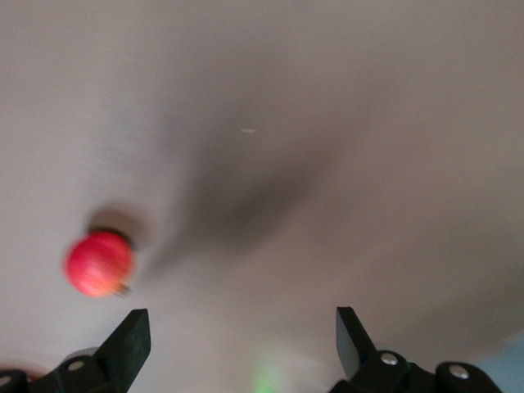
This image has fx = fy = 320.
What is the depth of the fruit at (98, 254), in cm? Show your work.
Real size ≈ 8.2 cm
Edge pixels: (98, 229), (98, 296)
Apparent size = 296 - 229 = 67 px
Distance from the camera = focal length * real size / apparent size = 320 * 8.2 / 67 = 39.2 cm
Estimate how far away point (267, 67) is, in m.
0.29
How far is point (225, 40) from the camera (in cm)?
27.6
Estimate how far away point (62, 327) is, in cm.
53.9
